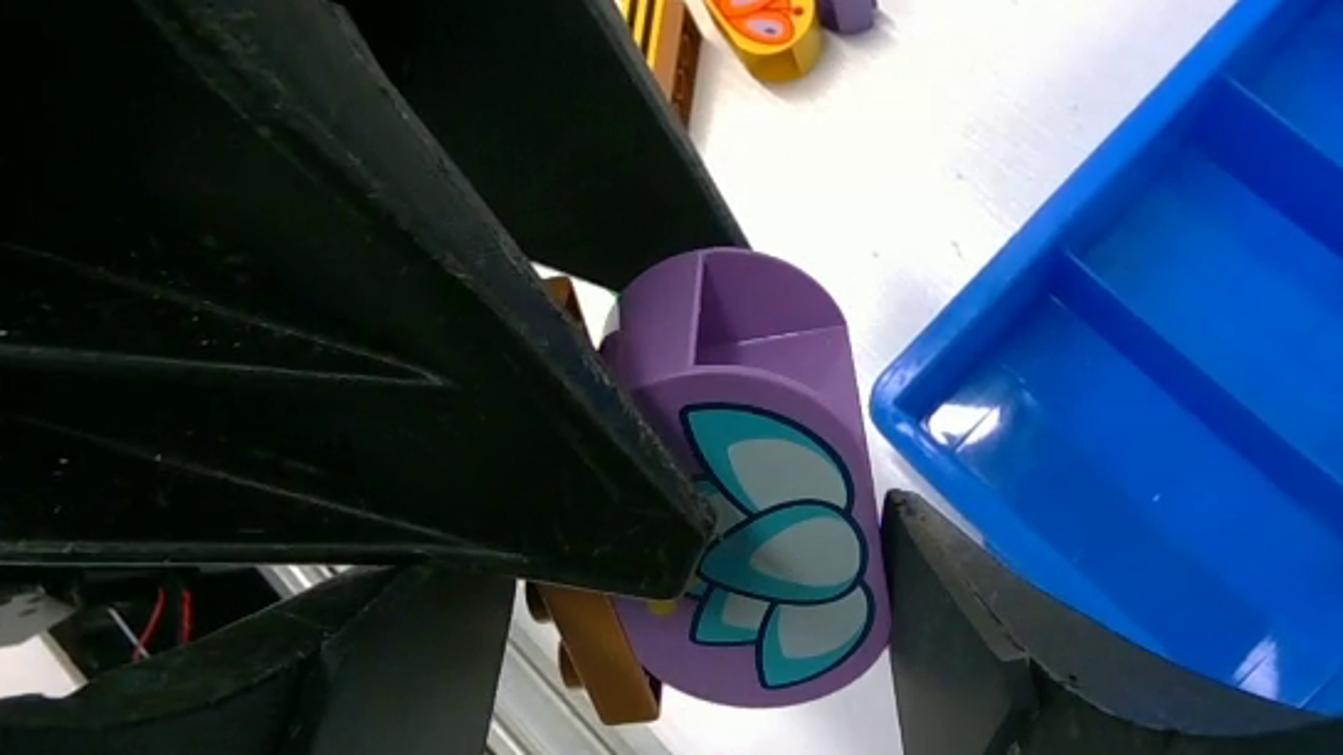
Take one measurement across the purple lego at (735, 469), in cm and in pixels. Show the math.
Actual span ≈ 6.6 cm
Edges: (708, 250), (765, 703)
Span in pixels = √((765 − 708)² + (703 − 250)²) = 457 px
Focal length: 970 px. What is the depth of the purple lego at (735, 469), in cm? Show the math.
Depth = focal length × actual span ÷ span in pixels = 970 × 6.6 ÷ 457 = 14.0 cm
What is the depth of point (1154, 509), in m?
0.38
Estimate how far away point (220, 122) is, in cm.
7.8
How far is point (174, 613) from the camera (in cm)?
45.3
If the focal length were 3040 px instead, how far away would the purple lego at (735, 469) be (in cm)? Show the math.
Depth = focal length × actual span ÷ span in pixels = 3040 × 6.6 ÷ 457 = 43.9 cm
